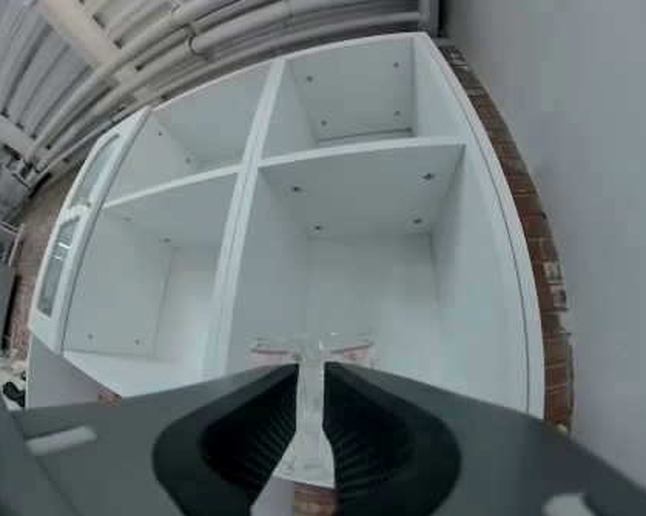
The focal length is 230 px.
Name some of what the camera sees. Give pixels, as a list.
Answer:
- thin glass wall (312,396)

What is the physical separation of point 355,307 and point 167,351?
1.596 ft

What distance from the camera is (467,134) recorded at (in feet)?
0.768

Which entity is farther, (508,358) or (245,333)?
(245,333)

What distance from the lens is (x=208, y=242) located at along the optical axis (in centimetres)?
55.5

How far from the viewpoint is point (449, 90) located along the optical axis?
264 millimetres

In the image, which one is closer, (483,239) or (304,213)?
(483,239)

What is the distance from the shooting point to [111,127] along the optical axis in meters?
1.137

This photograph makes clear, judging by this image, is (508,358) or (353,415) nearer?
(353,415)

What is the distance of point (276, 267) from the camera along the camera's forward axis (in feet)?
1.111

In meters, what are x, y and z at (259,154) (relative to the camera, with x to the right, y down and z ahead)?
(-0.086, -0.142, 0.299)

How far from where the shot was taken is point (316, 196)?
352 millimetres

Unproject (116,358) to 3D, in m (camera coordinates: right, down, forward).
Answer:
(-0.438, 0.220, 0.379)

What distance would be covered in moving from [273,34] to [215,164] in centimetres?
73.0

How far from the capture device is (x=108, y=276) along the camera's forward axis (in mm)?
414

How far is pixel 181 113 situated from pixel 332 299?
2.056 feet

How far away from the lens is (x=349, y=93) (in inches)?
18.41

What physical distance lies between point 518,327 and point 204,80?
59.86 inches
